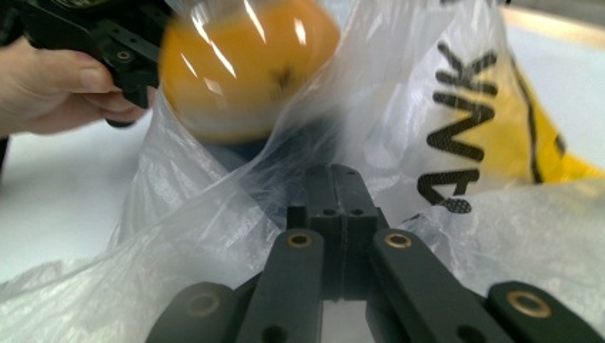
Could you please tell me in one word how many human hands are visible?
One
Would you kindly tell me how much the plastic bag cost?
Can't tell from the photo.
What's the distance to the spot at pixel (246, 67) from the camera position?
about 0.068 m
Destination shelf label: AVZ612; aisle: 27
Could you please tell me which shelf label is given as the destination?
The destination shelf label is AVZ612.
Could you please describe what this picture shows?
A dark gripper points at a translucent plastic bag with black lettering and a yellow patch, while a shiny orange and white object is at the bag and a hand holds a black device at the left.
